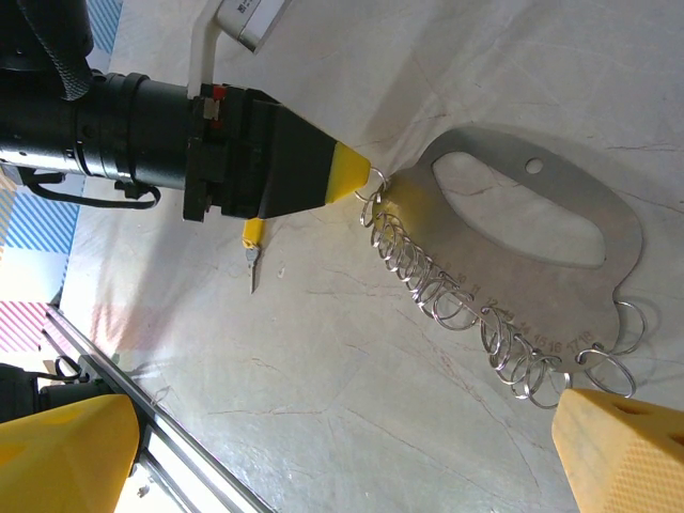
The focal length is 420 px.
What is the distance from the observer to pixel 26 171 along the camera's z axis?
8.32 inches

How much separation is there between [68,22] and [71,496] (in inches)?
7.08

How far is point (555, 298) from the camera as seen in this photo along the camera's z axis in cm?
19.1

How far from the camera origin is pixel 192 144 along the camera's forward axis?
0.632 feet

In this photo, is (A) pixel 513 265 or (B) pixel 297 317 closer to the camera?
(A) pixel 513 265

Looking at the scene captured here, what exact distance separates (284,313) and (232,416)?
10.0 cm

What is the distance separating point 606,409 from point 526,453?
0.135 metres

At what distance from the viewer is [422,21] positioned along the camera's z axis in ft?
0.861

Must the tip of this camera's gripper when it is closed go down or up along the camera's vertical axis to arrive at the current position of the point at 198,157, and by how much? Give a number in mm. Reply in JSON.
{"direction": "up", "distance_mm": 82}

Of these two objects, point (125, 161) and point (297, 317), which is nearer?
point (125, 161)

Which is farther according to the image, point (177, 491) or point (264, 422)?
point (177, 491)

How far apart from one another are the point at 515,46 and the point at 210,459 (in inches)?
14.53

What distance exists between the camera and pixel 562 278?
19.0 cm

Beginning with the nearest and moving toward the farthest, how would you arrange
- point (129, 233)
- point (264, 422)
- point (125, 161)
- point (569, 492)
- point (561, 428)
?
point (561, 428), point (569, 492), point (125, 161), point (264, 422), point (129, 233)

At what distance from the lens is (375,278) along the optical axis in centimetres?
26.1

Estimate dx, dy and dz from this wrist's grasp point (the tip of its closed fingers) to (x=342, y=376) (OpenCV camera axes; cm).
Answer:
(0.2, 4.1, 17.5)

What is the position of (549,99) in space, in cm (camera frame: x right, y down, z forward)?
(10.5, -7.8, 20.5)

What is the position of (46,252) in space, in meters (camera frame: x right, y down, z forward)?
(-0.484, -0.009, 0.694)

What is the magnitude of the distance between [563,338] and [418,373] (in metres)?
0.078

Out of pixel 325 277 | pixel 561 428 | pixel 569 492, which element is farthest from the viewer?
pixel 325 277

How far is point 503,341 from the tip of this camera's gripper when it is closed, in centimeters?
13.7

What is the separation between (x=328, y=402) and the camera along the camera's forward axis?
0.273m

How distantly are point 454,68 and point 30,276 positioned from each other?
0.736m

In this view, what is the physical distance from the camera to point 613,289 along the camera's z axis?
0.176m

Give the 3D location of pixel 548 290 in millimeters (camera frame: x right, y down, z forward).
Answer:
(98, 15, 193)

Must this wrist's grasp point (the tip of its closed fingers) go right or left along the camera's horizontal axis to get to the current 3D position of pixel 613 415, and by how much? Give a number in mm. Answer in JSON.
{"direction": "right", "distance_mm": 48}

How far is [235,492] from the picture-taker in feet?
1.058
